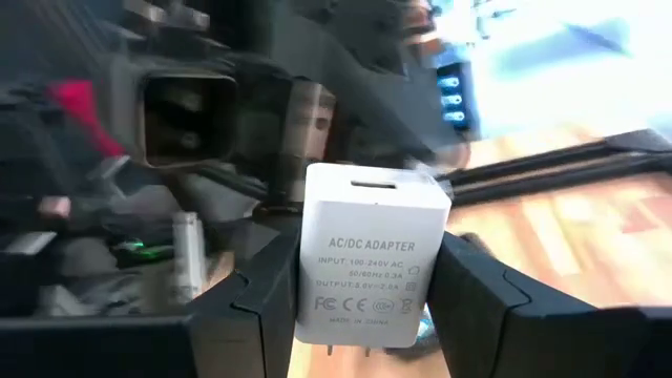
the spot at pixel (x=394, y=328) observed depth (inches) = 3.8
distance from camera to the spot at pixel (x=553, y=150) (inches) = 20.7
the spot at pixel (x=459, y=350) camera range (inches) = 3.2
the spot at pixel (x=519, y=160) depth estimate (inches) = 21.1
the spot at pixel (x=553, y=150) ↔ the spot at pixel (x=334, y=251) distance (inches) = 22.1
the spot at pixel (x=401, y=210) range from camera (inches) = 3.2
